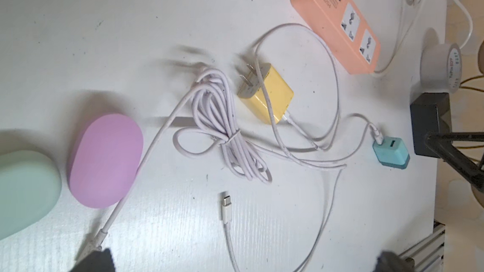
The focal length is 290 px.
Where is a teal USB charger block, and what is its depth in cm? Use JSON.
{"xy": [390, 152], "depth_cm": 44.5}
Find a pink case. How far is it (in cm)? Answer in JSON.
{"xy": [109, 149], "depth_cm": 18.8}
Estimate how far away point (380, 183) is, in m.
0.481
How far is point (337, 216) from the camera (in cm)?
40.3
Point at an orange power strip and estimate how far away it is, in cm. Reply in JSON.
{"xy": [322, 1], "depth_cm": 31.4}
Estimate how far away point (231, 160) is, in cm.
28.2
